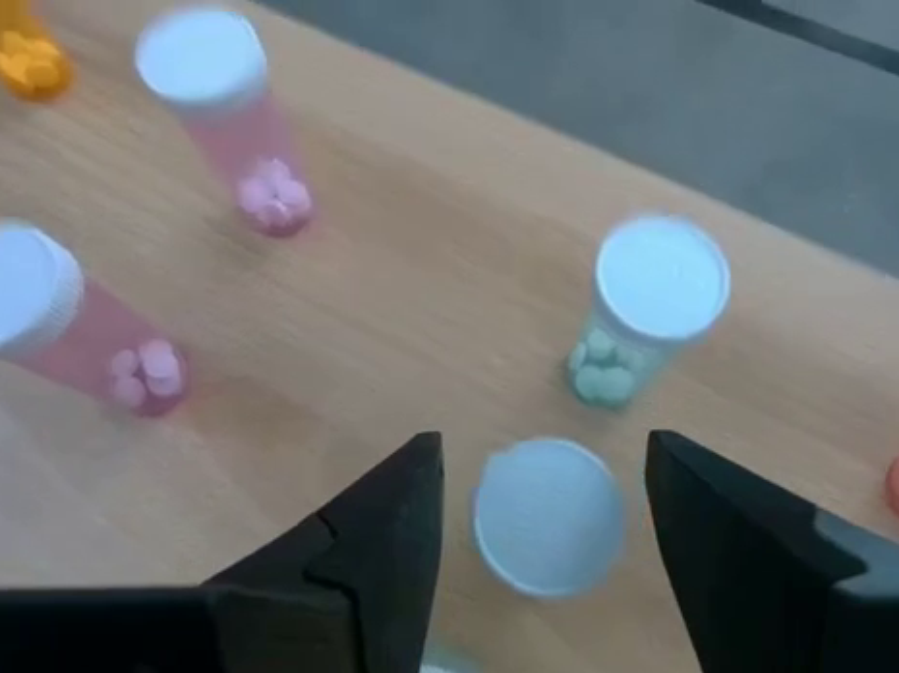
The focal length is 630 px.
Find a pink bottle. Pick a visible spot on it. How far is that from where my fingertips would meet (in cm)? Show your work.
Where the fingertips would meet: pixel (557, 455), depth ≈ 10.9 cm
Pink bottle: pixel (8, 302), depth ≈ 11.5 cm
Forward = object depth − fingertip depth = 11.5 − 10.9 = 0.6 cm
Right of the fingertips ≈ -10.1 cm
Down from the fingertips ≈ -2.7 cm
Total distance = √(forward² + right² + down²) = √(0.6² + (-10.1)² + (-2.7)²) = 10.5 cm
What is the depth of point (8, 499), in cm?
16.1
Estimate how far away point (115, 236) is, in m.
0.186
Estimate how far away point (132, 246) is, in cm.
18.6
